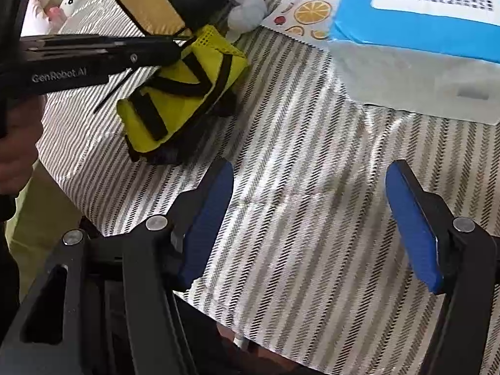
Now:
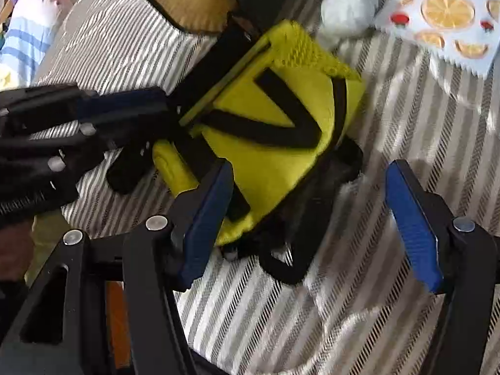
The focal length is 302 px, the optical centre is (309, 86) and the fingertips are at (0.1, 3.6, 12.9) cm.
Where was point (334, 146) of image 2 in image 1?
[219, 94]
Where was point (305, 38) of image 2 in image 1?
[214, 33]
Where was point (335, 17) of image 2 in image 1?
[235, 21]
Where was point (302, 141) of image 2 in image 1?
[200, 91]
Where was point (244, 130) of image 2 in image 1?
[172, 89]
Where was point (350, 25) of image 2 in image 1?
[244, 25]
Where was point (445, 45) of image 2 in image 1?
[304, 33]
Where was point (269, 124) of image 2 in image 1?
[185, 83]
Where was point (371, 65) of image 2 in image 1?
[255, 51]
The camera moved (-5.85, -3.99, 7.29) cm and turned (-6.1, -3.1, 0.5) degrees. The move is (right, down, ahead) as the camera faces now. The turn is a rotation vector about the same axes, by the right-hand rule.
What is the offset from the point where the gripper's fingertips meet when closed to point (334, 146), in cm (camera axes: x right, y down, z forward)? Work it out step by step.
Same point in image 1: (219, 94)
Lens distortion: small
With the camera's turn undone = (219, 94) rotated by (6.1, 3.1, -0.5) degrees = (236, 63)
Disparity in x = 236 - 334 = -98 px
Pixels from centre = 236 - 309 = -73 px
Depth = (focal length * move right - pixels from centre * move ahead) / disparity = (302 * (-5.85) - (-73) * 7.29) / (-98) = (-1766.7 - (-532.17)) / (-98) = -1234.53 / (-98) = 12.6 cm
Right of the camera = (x - centre x) * depth / focal length = (334 - 309) * 12.6 / 302 = 1.0 cm
Down from the camera = (y - centre y) * depth / focal length = (146 - 86) * 12.6 / 302 = 2.5 cm
Offset = (right, down, depth) - fingertips = (1.0, 2.5, 12.6) - (0.1, 3.6, 12.9) = (0.9, -1.1, -0.3) cm
Would the fingertips close on that exact spot? maybe
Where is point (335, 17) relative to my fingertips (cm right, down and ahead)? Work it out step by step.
Same point in image 1: (235, 21)
Lens distortion: small
With the camera's turn undone = (235, 21) rotated by (6.1, 3.1, -0.5) degrees = (250, -12)
Disparity in x = 250 - 335 = -85 px
Pixels from centre = 250 - 309 = -59 px
Depth = (focal length * move right - pixels from centre * move ahead) / disparity = (302 * (-5.85) - (-59) * 7.29) / (-85) = (-1766.7 - (-430.11)) / (-85) = -1336.59 / (-85) = 15.7 cm
Right of the camera = (x - centre x) * depth / focal length = (335 - 309) * 15.7 / 302 = 1.4 cm
Down from the camera = (y - centre y) * depth / focal length = (17 - 86) * 15.7 / 302 = -3.6 cm
Offset = (right, down, depth) - fingertips = (1.4, -3.6, 15.7) - (0.1, 3.6, 12.9) = (1.3, -7.2, 2.8) cm
Would the fingertips close on that exact spot? no
